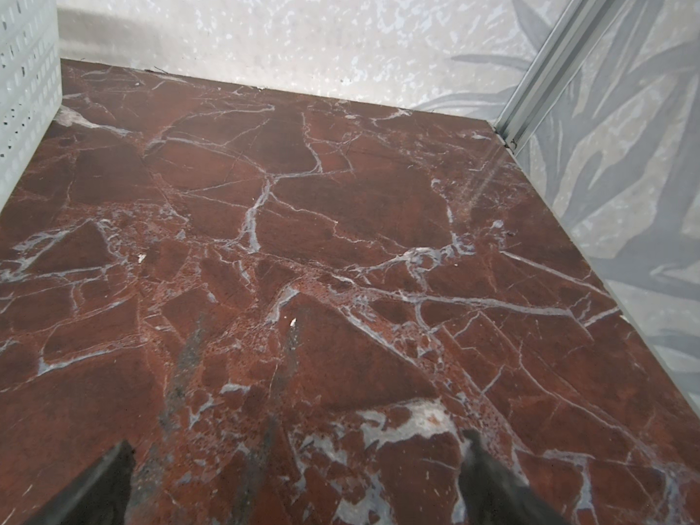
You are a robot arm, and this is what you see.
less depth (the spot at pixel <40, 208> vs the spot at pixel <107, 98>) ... the spot at pixel <40, 208>
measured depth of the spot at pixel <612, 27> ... 39.5 cm
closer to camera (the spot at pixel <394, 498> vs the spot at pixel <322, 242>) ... the spot at pixel <394, 498>
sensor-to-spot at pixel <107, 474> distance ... 7.1 cm
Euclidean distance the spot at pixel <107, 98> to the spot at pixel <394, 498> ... 36.7 cm
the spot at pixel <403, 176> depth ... 31.7 cm
